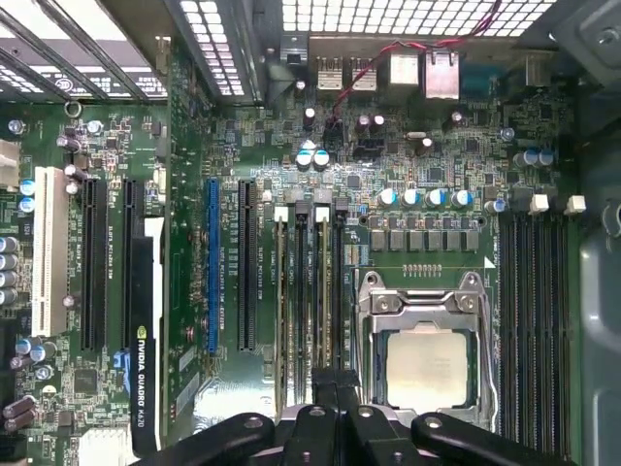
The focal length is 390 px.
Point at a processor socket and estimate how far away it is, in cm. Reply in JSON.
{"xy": [427, 365], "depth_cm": 20.4}
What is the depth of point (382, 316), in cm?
20.5
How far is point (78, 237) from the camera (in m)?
0.21
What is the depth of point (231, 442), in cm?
9.6
